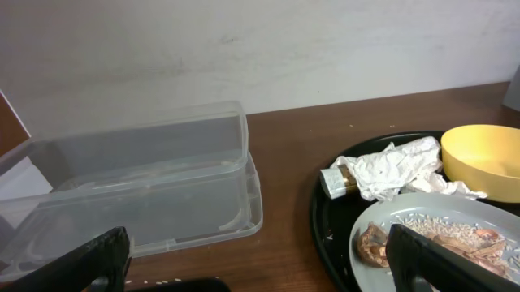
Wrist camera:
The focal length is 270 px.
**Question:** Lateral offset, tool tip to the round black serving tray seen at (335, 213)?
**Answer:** Measured left/right from the fingertips, the round black serving tray seen at (335, 213) sits 0.092 m to the right.

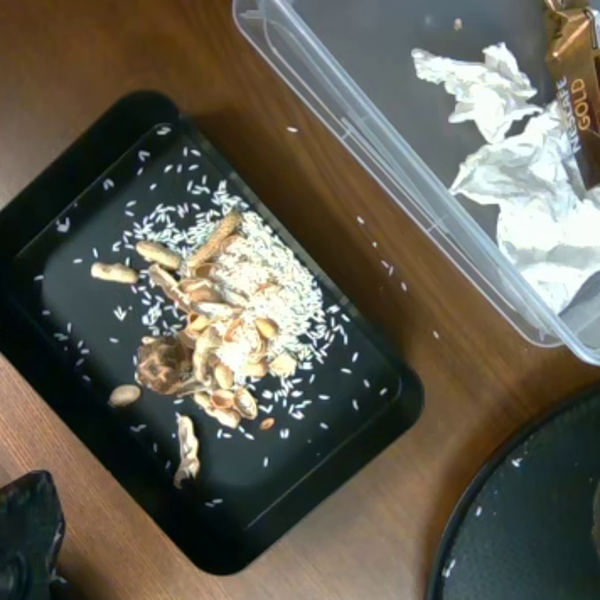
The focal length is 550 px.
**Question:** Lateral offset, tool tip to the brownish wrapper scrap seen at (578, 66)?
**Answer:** Measured left/right from the fingertips, the brownish wrapper scrap seen at (578, 66) sits 0.151 m to the right.

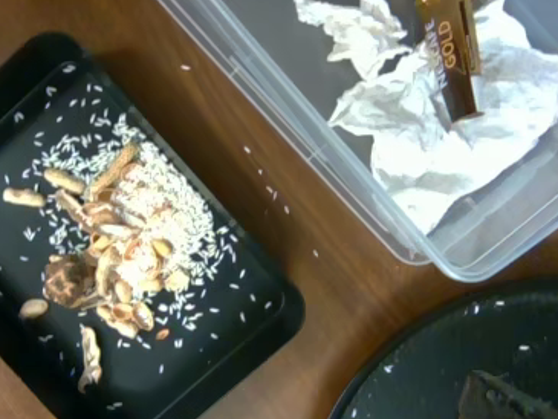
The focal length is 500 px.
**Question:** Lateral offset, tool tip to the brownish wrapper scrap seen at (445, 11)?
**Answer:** Measured left/right from the fingertips, the brownish wrapper scrap seen at (445, 11) sits 0.151 m to the right.

